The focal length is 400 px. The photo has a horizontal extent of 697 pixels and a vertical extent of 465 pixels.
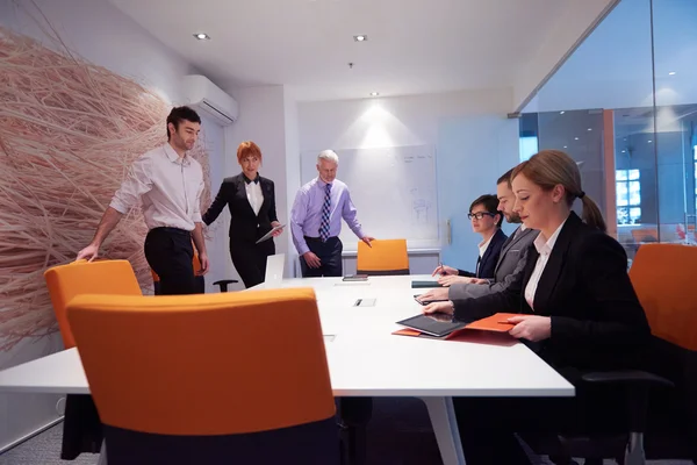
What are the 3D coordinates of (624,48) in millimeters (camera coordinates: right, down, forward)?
(1878, -1254, 2742)

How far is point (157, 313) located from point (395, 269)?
3024mm

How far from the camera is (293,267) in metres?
5.23

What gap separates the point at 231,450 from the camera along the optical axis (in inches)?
26.1

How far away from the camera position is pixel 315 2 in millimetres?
3121

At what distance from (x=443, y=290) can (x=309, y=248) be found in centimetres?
213

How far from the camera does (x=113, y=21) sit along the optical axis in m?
3.13

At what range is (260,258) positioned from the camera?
11.2 feet

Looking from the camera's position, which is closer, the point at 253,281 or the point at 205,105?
the point at 253,281

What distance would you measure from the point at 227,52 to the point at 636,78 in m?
3.48

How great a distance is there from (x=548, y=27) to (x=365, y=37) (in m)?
1.69

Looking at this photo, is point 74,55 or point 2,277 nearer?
point 2,277

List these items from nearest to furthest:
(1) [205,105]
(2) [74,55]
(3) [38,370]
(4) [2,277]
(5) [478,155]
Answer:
1. (3) [38,370]
2. (4) [2,277]
3. (2) [74,55]
4. (1) [205,105]
5. (5) [478,155]

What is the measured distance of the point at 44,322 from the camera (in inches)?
96.1

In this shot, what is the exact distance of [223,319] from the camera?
573 millimetres

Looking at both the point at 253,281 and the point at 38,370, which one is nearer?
the point at 38,370

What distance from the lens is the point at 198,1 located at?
307 centimetres

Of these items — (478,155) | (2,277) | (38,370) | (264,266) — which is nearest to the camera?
(38,370)

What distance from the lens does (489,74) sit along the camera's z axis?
4906 millimetres

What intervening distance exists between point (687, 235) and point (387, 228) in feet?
12.0

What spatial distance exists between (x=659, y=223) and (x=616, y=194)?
582 millimetres

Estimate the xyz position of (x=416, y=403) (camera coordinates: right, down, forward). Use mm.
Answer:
(432, 1089, 2561)

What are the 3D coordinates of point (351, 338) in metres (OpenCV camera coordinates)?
(0.01, 0.34, 1.30)
